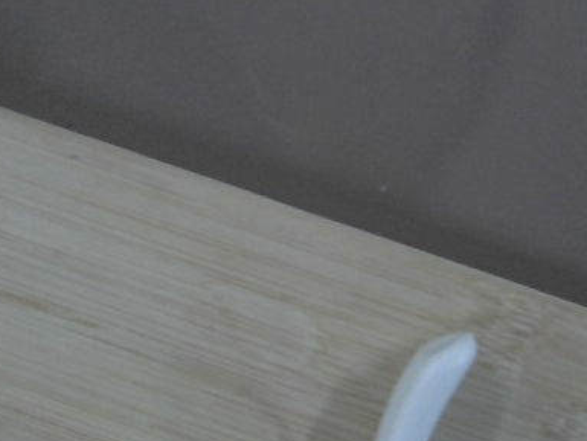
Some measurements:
Prompt: Find the depth of the point at (x=484, y=380). Measure in m.
Response: 0.156

Prompt: what is distance of the point at (x=133, y=337) to the camera
Measure in m.
Response: 0.162

Prompt: Depth of the point at (x=0, y=298) from the viewer (m)?
Response: 0.164

Prompt: What distance is the point at (x=151, y=133) from the camera at (m)?
Response: 0.173

Prompt: What's the as-the-crow-flies distance from the point at (x=44, y=229) to the point at (x=0, y=298) (m)?
Response: 0.019

Prompt: Could you estimate how far the point at (x=127, y=212) is from the camera (m)?
Response: 0.160

